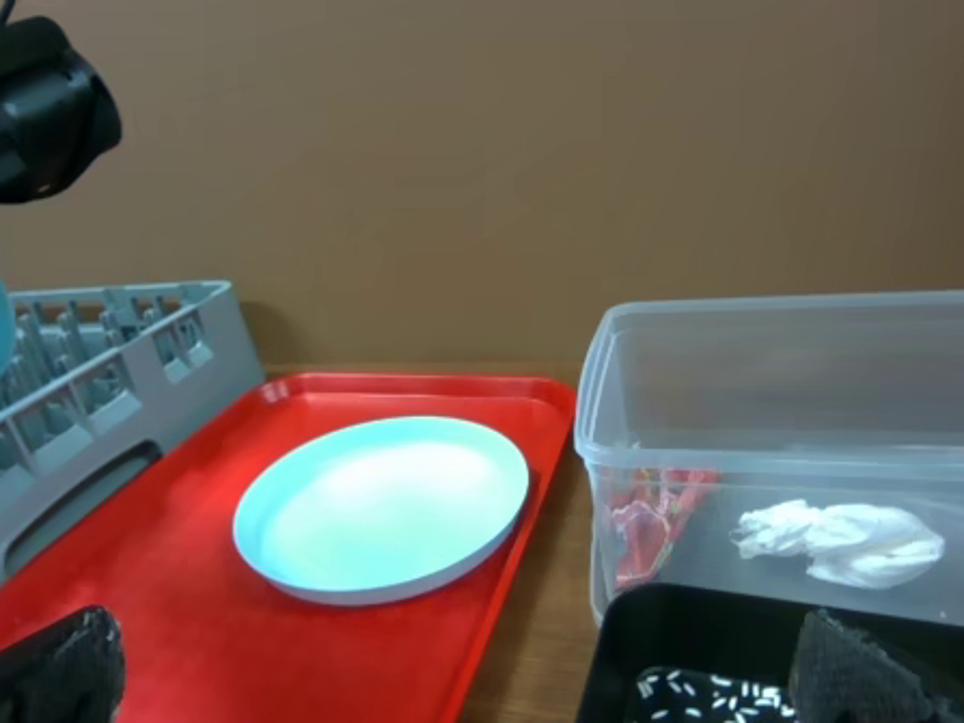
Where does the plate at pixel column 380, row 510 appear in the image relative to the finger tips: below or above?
above
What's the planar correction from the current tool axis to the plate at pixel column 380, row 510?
left 5.2cm, then down 19.0cm
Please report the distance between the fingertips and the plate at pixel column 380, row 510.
36.4cm
